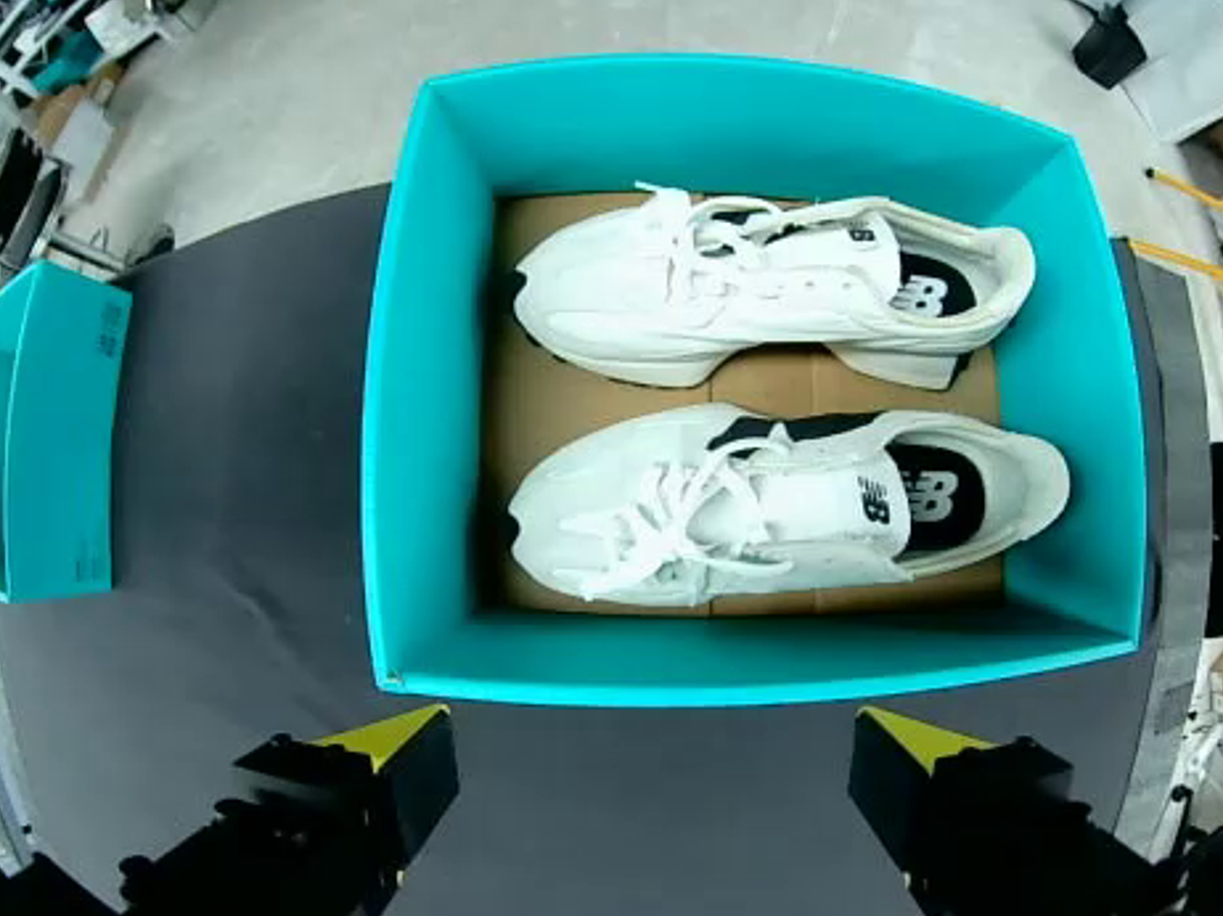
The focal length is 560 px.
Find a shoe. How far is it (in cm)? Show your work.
Position in the image: (676, 509)
Endpoints: (780, 422), (799, 588)
Apparent span = √((799 − 780)² + (588 − 422)²) = 167 px
Actual span ≈ 8.0 cm
Depth = focal length × actual span / apparent span = 560 × 8.0 / 167 = 26.8 cm
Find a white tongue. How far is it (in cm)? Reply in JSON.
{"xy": [851, 499], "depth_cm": 24.5}
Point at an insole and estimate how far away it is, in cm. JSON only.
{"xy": [941, 477], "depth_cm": 28.9}
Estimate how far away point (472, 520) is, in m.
0.317
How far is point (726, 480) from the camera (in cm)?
24.8
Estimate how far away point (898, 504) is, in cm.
23.9
